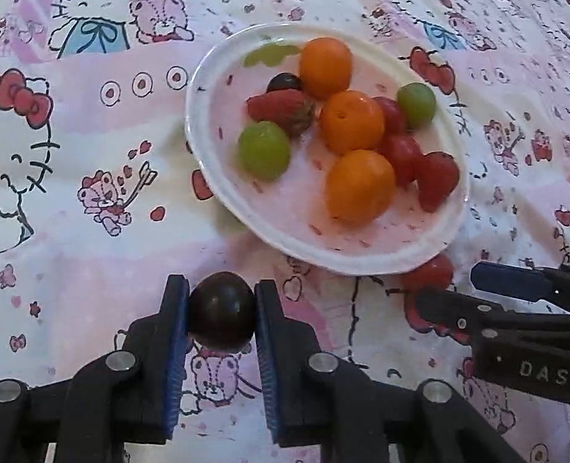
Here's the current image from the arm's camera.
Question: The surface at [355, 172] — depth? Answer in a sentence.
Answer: That's 0.204 metres.

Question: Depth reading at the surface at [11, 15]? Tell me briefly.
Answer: 0.189 metres, roughly.

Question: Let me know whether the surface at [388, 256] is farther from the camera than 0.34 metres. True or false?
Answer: false

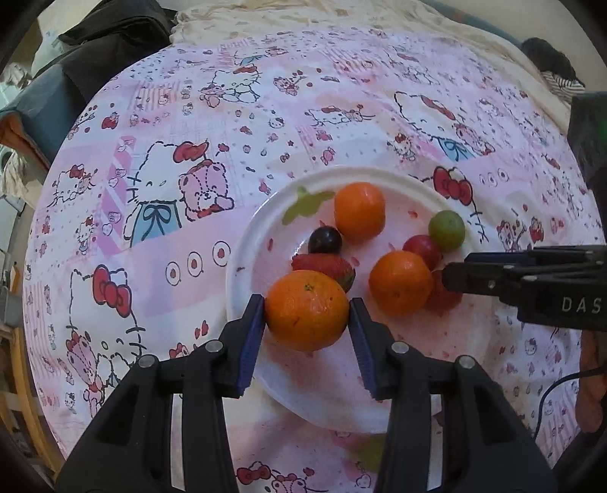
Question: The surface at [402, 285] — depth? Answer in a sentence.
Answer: That's 0.134 metres.

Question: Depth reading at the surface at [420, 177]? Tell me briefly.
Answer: 0.200 metres, roughly.

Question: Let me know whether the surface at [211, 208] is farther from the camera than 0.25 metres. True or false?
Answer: false

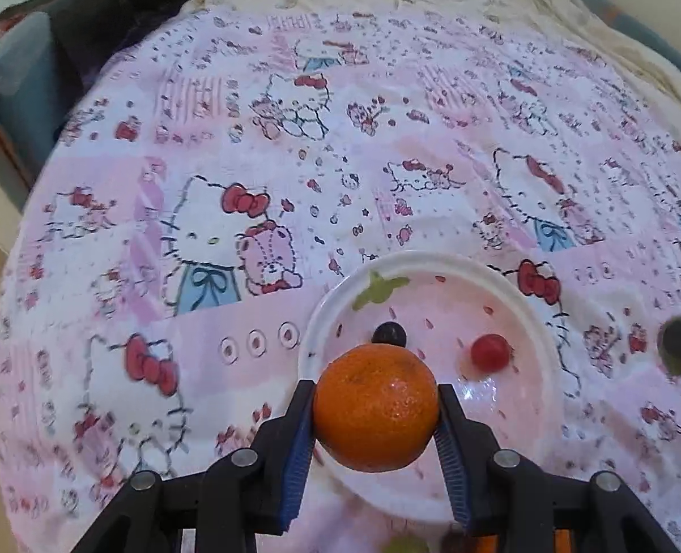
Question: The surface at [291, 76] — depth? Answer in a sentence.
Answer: That's 0.395 metres.

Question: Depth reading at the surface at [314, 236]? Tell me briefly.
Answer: 0.278 metres, roughly.

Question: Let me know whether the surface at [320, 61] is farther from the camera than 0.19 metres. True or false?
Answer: true

